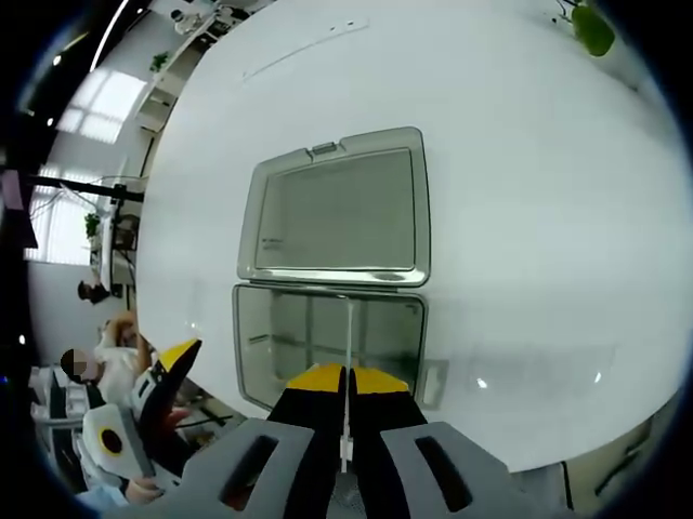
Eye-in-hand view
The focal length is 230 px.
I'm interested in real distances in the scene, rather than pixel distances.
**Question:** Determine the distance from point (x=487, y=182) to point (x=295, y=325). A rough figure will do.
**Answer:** 8 inches

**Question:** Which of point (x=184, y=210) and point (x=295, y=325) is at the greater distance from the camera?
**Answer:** Point (x=184, y=210)

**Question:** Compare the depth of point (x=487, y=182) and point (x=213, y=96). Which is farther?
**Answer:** Point (x=213, y=96)

